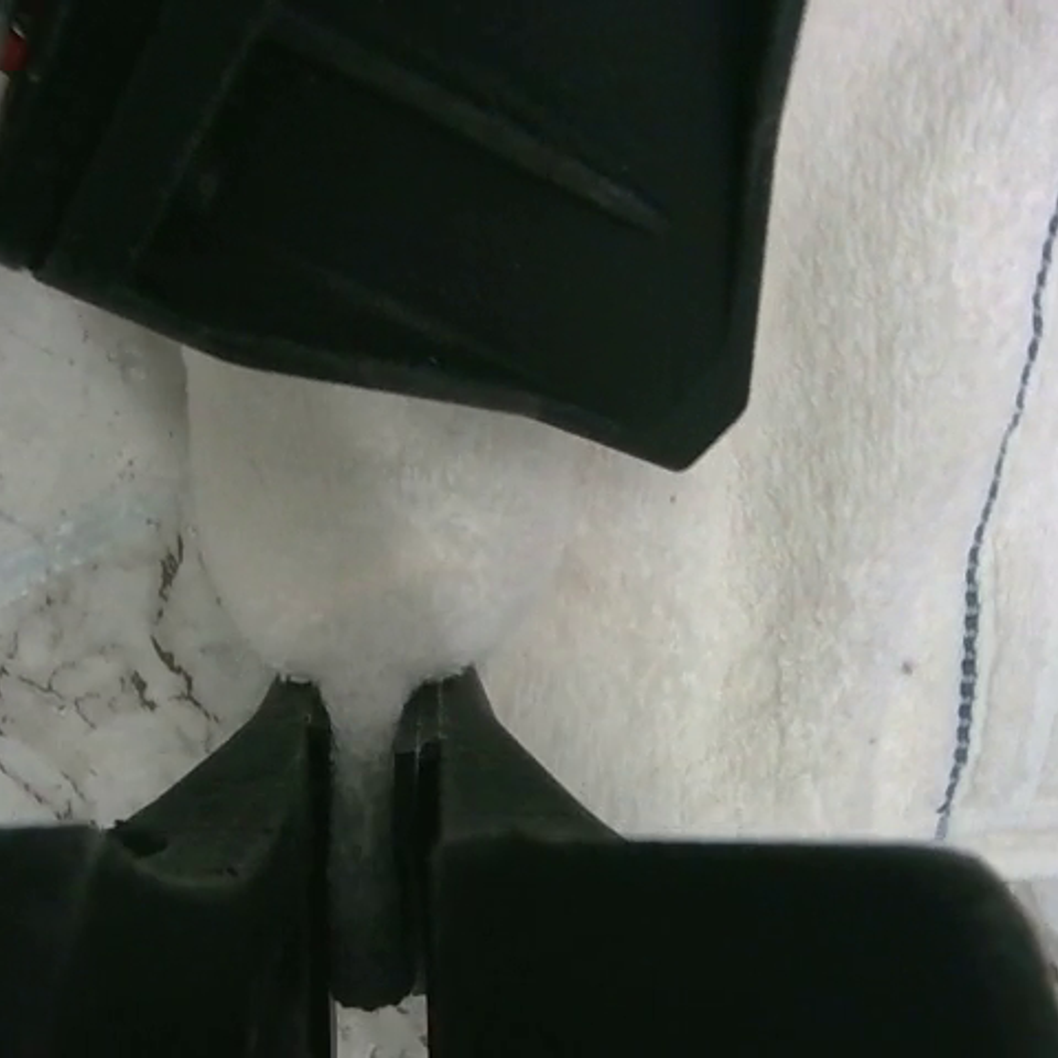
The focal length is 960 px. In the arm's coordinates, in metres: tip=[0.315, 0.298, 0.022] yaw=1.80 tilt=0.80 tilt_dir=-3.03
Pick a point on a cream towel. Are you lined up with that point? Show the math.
Cream towel: pixel (812, 441)
Where the gripper would land, going straight down: (381, 641)
Gap right in the image ≈ 0.071 m
Gap up in the image ≈ 0.033 m
Image right, in the arm's axes = (cos(yaw), sin(yaw)) = (cos(1.80), sin(1.80)) = (-0.227, 0.974)
Image up, in the arm's axes = (-sin(yaw), cos(yaw)) = (-0.974, -0.227)
Move = gap right × image right + gap up × image up = 0.071 × (-0.227, 0.974) + 0.033 × (-0.974, -0.227) = (-0.048, 0.062) m
Target = tip + move = (0.315, 0.298) + (-0.048, 0.062) = (0.267, 0.360) m
Distance to move = √((-0.048)² + 0.062²) = 0.078 m
Lined up (within 0.02 m)? 0.078 ≥ 0.02, so no
